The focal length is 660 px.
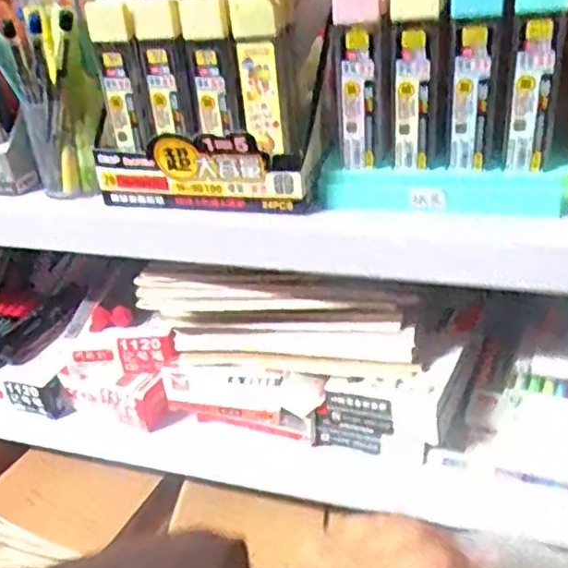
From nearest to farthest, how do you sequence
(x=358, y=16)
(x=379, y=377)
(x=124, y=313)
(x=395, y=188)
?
(x=358, y=16)
(x=395, y=188)
(x=379, y=377)
(x=124, y=313)

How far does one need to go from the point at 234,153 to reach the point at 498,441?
0.920ft

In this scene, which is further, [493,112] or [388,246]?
[388,246]

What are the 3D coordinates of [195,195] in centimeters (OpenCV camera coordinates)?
(-5.5, -5.5, 40.9)

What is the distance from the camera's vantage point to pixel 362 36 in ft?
1.17

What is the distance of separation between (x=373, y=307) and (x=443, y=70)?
167mm

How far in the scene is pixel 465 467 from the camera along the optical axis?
1.586 feet

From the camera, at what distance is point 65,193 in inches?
17.69

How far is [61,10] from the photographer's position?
0.40m

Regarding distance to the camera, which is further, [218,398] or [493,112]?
[218,398]

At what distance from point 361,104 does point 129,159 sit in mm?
147

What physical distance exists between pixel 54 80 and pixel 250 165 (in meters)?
0.14

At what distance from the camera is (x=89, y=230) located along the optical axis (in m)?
0.45

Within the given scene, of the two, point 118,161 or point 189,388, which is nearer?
point 118,161

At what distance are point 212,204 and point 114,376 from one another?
0.691 ft

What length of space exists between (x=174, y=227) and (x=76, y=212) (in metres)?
0.07

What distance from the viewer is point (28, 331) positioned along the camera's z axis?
0.60 metres

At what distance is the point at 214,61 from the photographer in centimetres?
37.8

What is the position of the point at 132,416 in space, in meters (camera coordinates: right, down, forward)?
(-0.127, 0.112, 0.547)

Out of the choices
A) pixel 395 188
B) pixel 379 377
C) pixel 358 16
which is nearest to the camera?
pixel 358 16

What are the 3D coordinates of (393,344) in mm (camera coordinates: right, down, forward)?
(78, 43, 474)

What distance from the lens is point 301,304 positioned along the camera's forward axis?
474 mm

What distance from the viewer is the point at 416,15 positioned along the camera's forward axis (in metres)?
0.35
